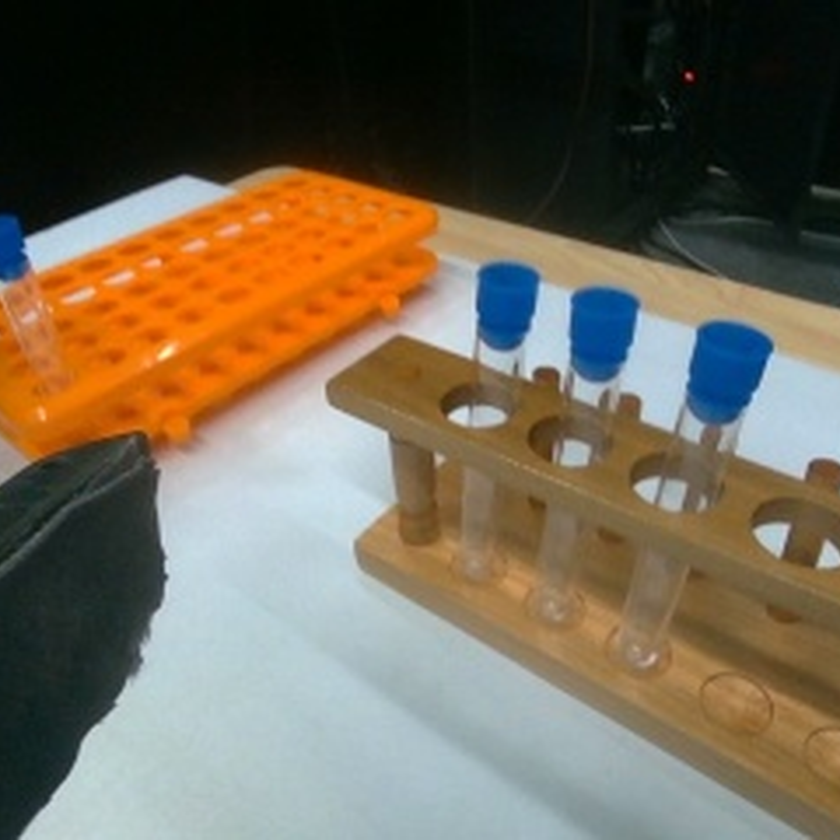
what length is the blue screw cap at x=603, y=306 Answer: 0.9 inches
Looking at the blue screw cap at x=603, y=306, how wide is it? Answer: 0.5 inches
Give me the depth of the blue screw cap at x=603, y=306. Answer: 7.0 inches
Depth to the blue-capped test tube at x=733, y=344, please. Answer: 6.4 inches
Say how far the blue-capped test tube at x=733, y=344 is from the wooden tube rack at x=799, y=698. Answer: 4.5 inches
